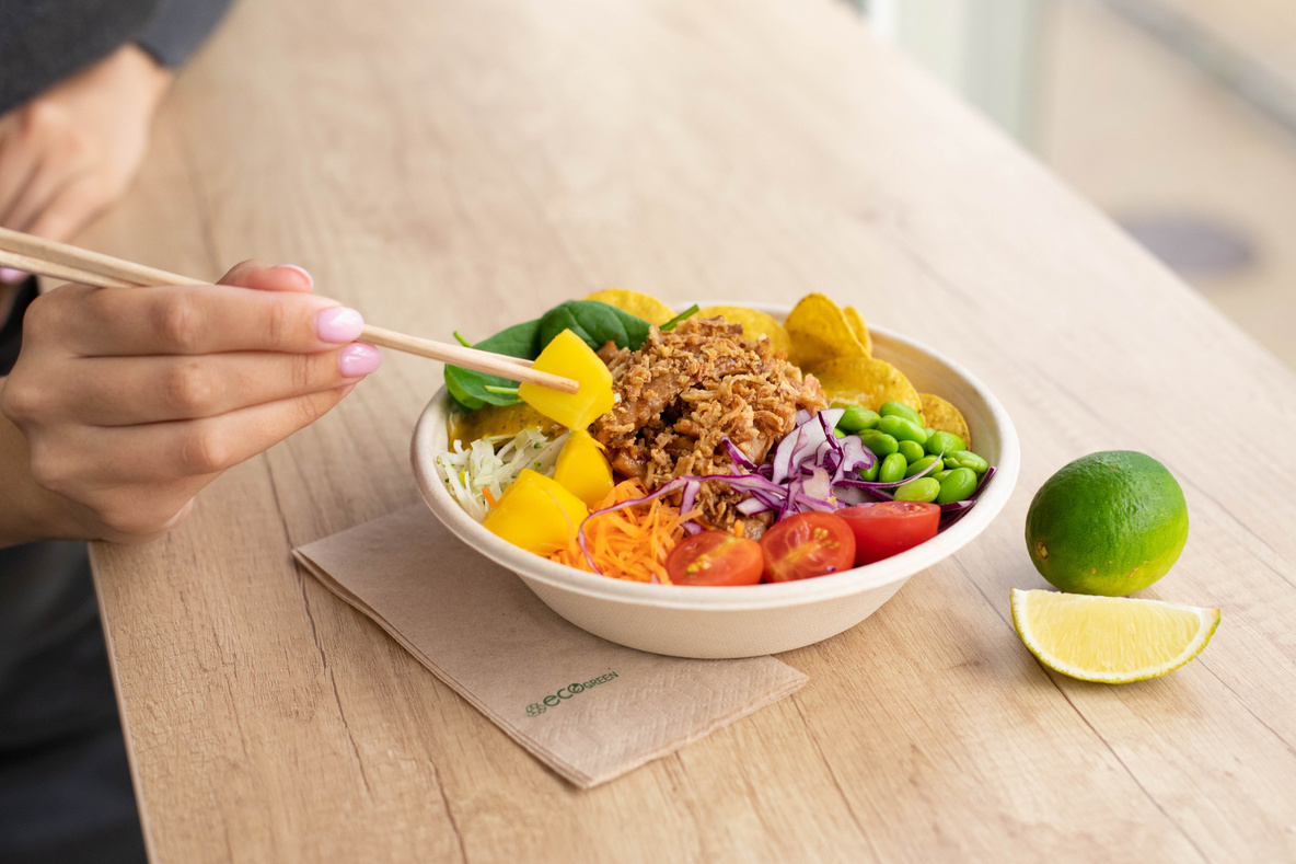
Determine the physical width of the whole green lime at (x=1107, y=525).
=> 5 cm
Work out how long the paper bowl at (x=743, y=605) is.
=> 17 cm
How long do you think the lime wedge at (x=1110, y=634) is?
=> 6 cm
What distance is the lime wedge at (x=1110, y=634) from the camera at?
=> 45 cm
